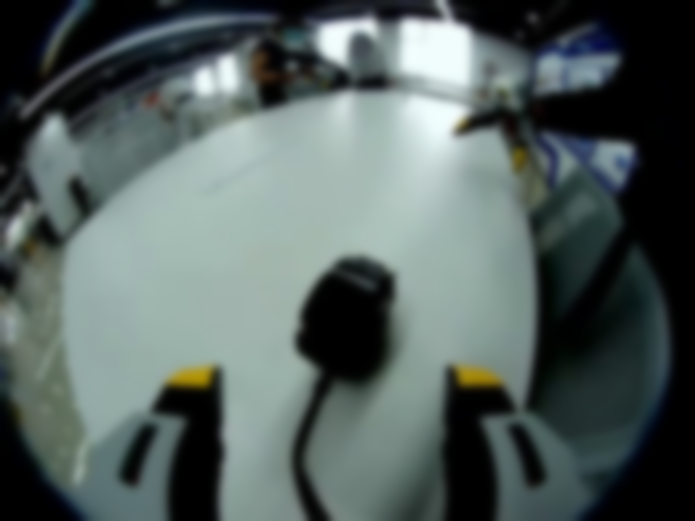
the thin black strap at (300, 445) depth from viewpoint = 140 millimeters
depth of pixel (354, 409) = 165 millimeters
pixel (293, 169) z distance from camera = 446 millimeters
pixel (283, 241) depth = 300 millimeters
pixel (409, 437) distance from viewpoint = 146 millimeters
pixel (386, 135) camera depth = 596 millimeters
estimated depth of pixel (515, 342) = 189 millimeters
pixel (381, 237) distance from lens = 298 millimeters
